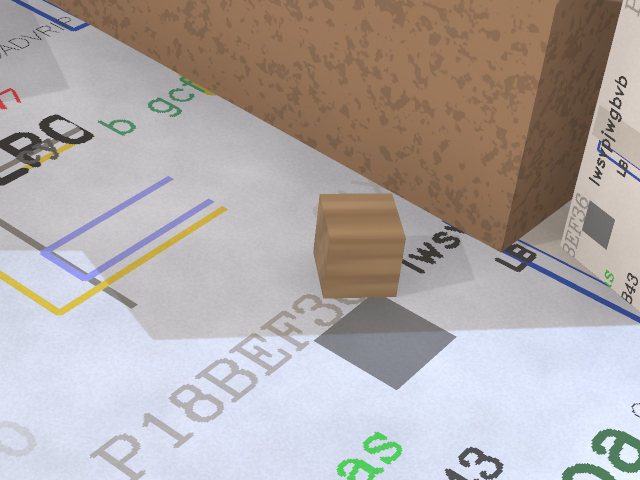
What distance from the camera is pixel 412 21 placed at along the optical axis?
13.97 inches

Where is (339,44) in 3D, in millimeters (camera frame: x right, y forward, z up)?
(6, 377, 56)

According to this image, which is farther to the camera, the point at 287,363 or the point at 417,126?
the point at 417,126

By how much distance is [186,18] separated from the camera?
416 mm

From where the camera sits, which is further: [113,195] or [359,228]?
[113,195]

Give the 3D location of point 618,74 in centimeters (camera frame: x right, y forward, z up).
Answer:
(7.7, 33.4, 4.2)

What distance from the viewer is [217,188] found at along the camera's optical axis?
1.252 ft

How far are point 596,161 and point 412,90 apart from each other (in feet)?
0.180

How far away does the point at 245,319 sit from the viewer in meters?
0.337

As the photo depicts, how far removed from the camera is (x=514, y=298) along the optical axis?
1.160ft

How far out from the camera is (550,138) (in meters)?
0.359

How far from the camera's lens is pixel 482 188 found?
36.4 cm

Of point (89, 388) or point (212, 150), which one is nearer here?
point (89, 388)

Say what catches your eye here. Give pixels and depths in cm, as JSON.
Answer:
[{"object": "block", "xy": [358, 245], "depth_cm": 33.7}]

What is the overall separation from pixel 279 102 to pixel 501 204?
8.3 cm

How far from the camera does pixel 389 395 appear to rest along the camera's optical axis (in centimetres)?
31.9

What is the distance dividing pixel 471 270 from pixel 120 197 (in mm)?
102

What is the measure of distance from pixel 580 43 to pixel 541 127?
0.080ft
